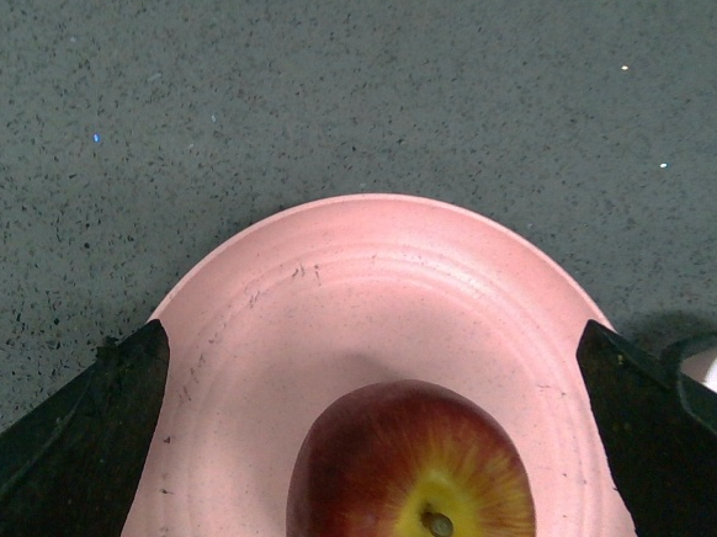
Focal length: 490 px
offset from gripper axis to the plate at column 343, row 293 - Left 1 millimetre, down 61 millimetres.
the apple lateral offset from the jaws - Right 13 millimetres.
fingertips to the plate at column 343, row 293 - 118 millimetres.
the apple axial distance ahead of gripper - 10 millimetres.
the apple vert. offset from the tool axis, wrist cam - Down 52 millimetres.
